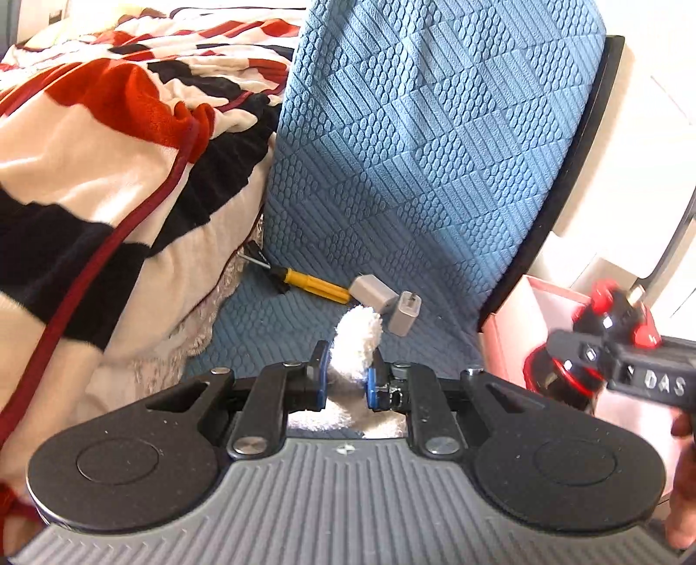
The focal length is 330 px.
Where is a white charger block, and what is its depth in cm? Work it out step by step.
Pixel: (366, 289)
Endpoints: (355, 279), (390, 307)
Span in the image = √((390 - 355)² + (307 - 279)²) = 45 px
Actual span ≈ 6.0 cm
Distance = focal length · actual span / span in the image = 330 · 6.0 / 45 = 44.0 cm
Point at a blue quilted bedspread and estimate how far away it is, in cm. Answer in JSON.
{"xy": [429, 120], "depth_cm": 34.3}
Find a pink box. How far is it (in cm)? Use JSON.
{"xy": [530, 324], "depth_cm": 36.5}
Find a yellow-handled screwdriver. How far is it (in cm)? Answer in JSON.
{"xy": [303, 281], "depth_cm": 42.2}
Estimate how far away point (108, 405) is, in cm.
17.8
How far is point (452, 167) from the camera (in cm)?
37.2
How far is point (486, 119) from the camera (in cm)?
33.0
